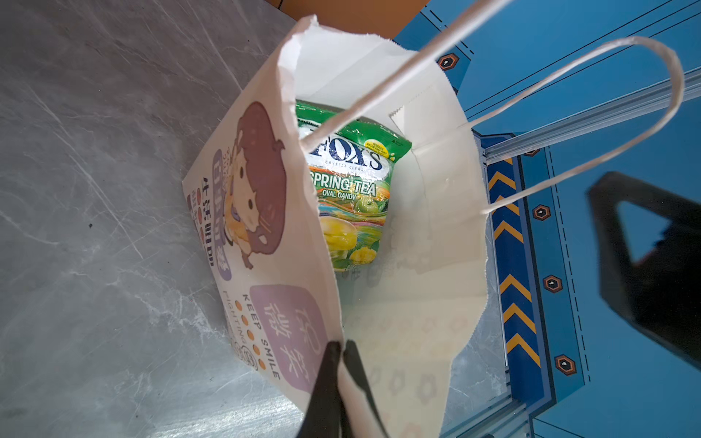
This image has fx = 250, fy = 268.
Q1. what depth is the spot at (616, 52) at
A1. 50.8cm

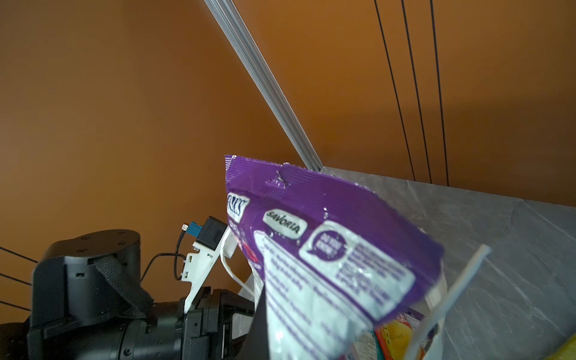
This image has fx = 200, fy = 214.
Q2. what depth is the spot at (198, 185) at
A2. 54.7cm

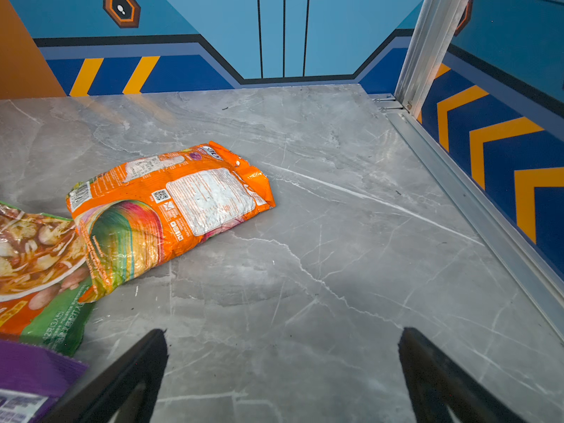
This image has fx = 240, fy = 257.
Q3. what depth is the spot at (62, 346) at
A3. 15.3cm

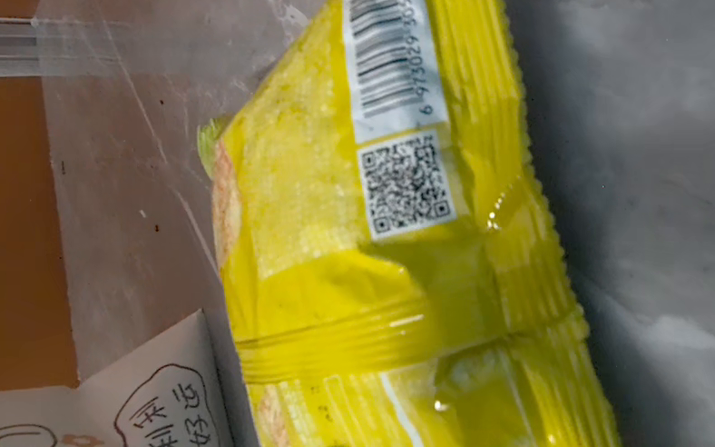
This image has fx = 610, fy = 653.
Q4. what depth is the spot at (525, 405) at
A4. 10.2cm

